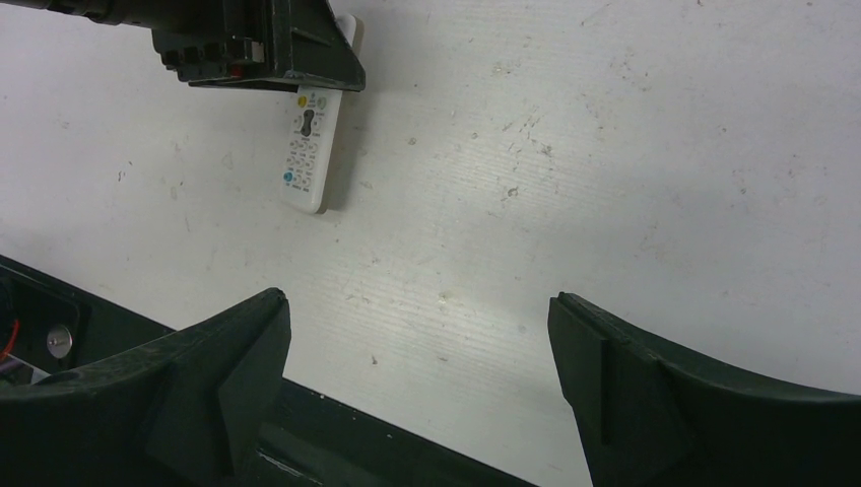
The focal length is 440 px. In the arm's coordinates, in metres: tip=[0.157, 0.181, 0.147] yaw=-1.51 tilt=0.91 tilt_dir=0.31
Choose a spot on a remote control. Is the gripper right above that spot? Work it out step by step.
Remote control: pixel (315, 111)
Spot straight below the gripper: (487, 271)
Gap right in the picture ≈ -0.114 m
Gap up in the picture ≈ 0.107 m
Picture right, in the arm's axes = (cos(yaw), sin(yaw)) = (cos(-1.51), sin(-1.51)) = (0.061, -0.998)
Picture up, in the arm's axes = (-sin(yaw), cos(yaw)) = (0.998, 0.061)
Move = gap right × picture right + gap up × picture up = -0.114 × (0.061, -0.998) + 0.107 × (0.998, 0.061) = (0.100, 0.120) m
Goal = tip + move = (0.157, 0.181) + (0.100, 0.120) = (0.257, 0.301) m
Distance to move = √(0.100² + 0.120²) = 0.156 m
Lined up (within 0.02 m)? 0.156 ≥ 0.02, so no
